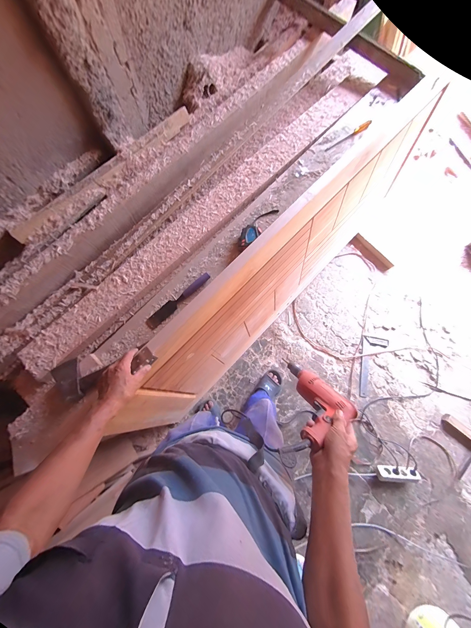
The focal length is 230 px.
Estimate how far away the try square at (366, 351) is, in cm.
136.7
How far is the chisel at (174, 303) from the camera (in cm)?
75.1
